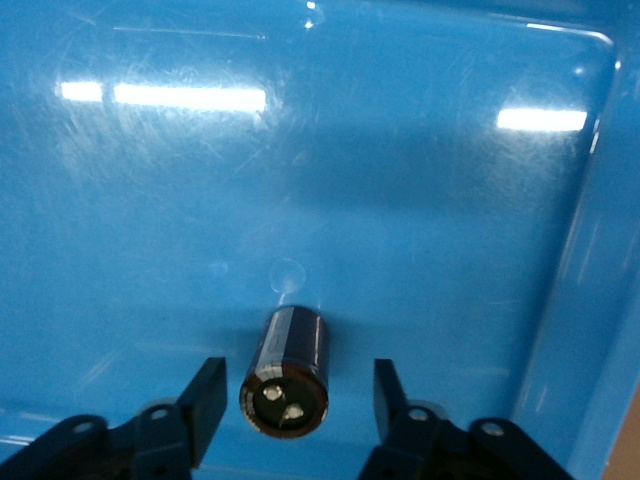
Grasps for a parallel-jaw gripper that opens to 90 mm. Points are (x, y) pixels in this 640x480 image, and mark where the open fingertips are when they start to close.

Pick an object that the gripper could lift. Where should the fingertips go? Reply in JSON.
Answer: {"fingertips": [[228, 345], [353, 364]]}

